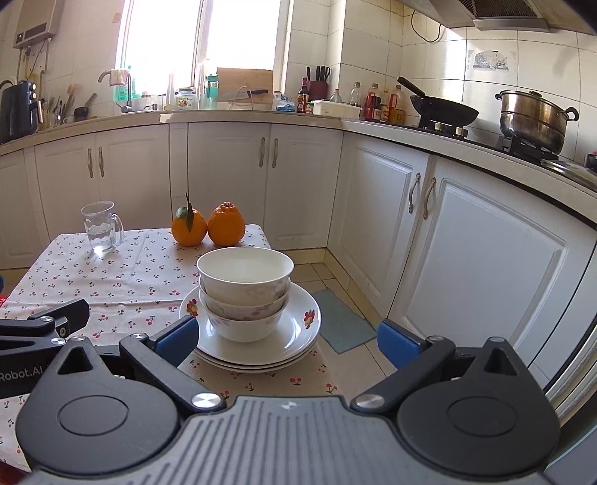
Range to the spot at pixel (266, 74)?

It's about 1446 millimetres away.

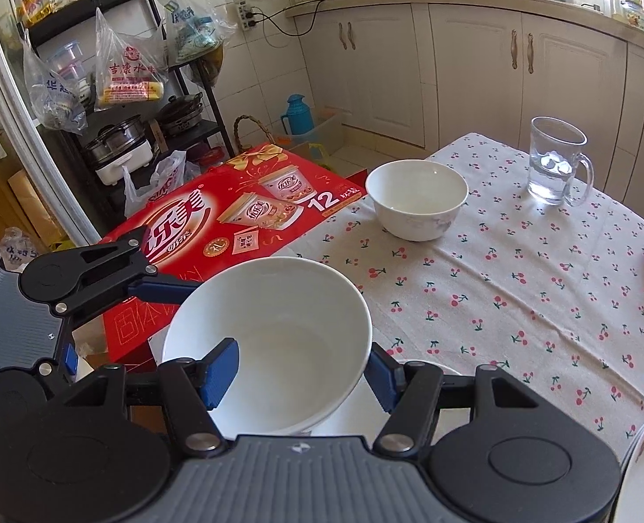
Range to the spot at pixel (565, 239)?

It's about 309 millimetres away.

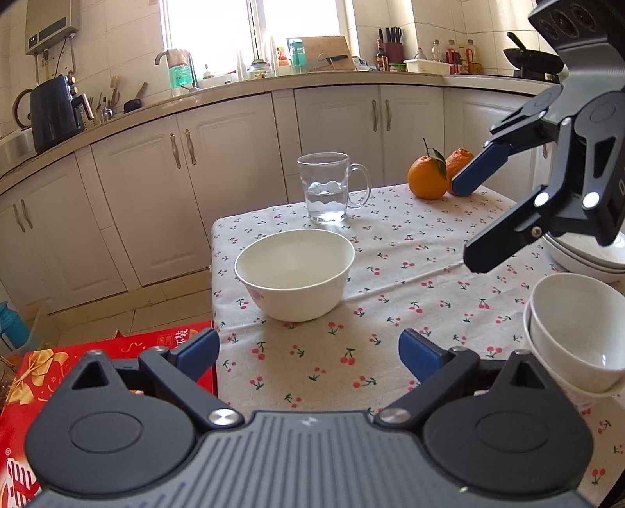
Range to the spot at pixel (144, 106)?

It's about 1180 millimetres away.

